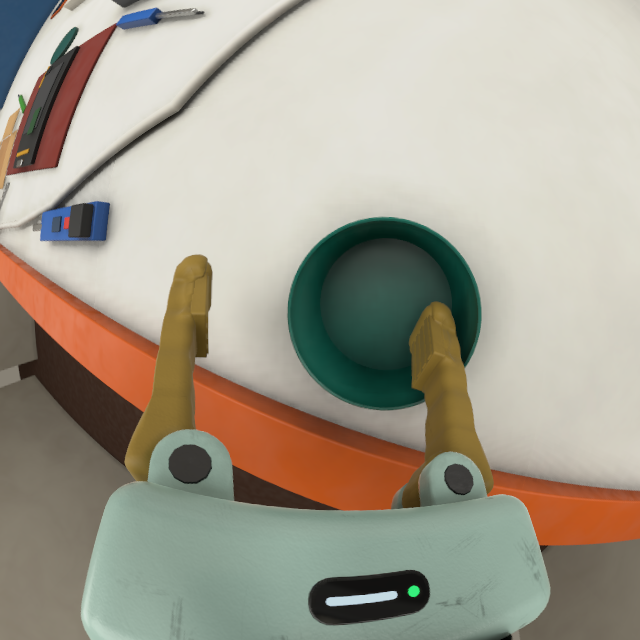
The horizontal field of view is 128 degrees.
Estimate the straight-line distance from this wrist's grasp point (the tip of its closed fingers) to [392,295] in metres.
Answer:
0.051

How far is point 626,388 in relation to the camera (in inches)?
4.99

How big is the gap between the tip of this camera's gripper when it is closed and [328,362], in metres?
0.037

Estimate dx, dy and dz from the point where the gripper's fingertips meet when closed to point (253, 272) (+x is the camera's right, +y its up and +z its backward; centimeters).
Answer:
(-4.3, 2.3, -4.9)

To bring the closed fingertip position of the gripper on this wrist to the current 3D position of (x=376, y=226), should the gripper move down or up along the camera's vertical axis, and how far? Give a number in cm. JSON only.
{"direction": "up", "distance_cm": 3.4}

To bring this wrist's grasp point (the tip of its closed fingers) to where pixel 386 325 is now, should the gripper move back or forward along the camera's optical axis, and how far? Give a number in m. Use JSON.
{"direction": "forward", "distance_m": 0.031}

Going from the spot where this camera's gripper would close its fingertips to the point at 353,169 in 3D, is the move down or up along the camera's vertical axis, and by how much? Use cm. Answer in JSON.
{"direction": "up", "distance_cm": 8.3}

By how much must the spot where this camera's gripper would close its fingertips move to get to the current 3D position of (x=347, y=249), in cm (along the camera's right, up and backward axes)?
(1.6, 3.2, -2.7)

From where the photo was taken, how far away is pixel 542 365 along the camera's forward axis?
0.481 ft

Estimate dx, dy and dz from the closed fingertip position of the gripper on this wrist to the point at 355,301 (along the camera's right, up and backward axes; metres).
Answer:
(0.022, 0.003, -0.034)

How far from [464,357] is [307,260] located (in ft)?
0.277

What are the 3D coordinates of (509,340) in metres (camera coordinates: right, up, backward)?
(0.117, -0.013, -0.151)

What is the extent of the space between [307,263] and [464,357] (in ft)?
0.277

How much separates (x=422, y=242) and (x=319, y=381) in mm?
86

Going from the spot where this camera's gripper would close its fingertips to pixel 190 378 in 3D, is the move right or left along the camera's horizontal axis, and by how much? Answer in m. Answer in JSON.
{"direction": "left", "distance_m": 0.036}

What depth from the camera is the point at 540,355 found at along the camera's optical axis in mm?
146

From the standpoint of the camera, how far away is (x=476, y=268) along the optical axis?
15.0cm

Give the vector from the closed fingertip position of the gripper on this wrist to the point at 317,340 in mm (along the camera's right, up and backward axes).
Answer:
(-1, -20, -23)

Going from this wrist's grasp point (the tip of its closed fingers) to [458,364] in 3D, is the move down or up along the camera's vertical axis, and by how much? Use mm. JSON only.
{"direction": "down", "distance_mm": 26}

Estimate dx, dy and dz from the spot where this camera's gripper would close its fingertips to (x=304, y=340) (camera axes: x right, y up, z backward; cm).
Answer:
(-0.7, -1.9, -0.8)
